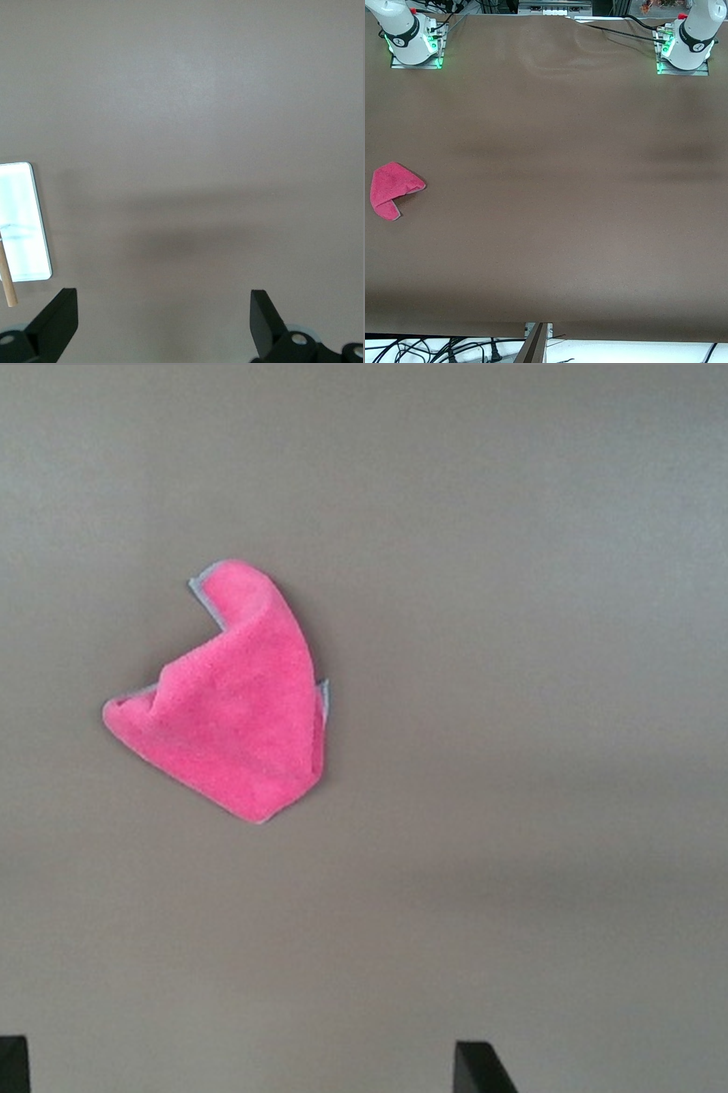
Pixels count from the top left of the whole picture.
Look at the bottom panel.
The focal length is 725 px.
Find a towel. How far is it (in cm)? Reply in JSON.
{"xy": [226, 698], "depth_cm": 52.8}
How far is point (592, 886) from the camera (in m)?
0.615
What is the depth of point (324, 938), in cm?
62.7
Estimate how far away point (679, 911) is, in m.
0.622
